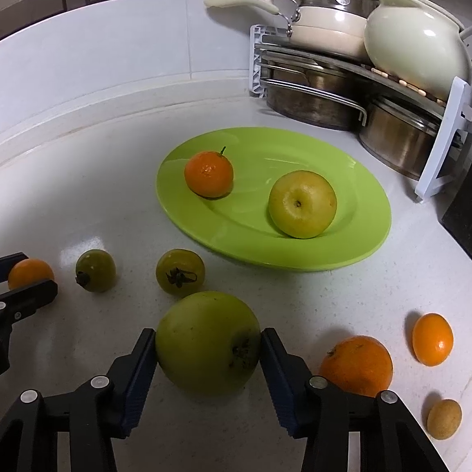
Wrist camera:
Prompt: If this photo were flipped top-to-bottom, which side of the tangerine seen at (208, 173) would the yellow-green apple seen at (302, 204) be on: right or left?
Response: right

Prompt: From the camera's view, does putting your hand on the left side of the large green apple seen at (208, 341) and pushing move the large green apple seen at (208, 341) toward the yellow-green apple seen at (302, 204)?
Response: yes

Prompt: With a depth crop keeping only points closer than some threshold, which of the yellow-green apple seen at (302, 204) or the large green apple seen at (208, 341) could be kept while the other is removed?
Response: the large green apple

